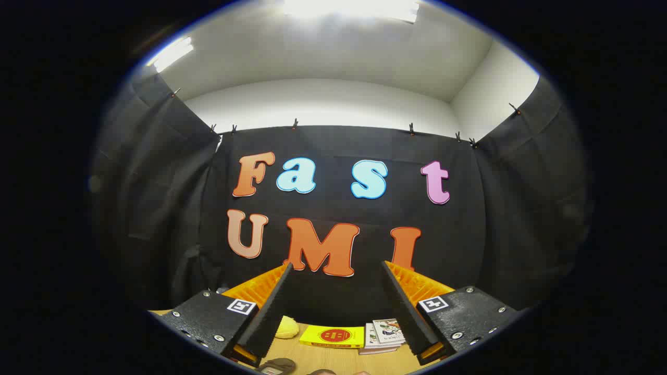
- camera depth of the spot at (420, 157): 96.5 cm
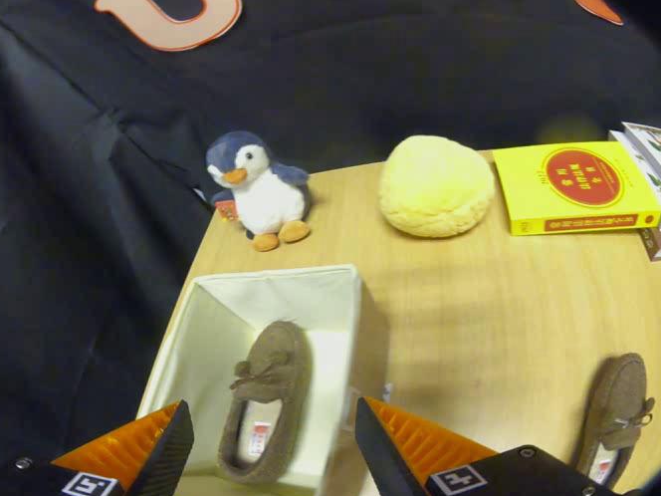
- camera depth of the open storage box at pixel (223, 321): 38.9 cm
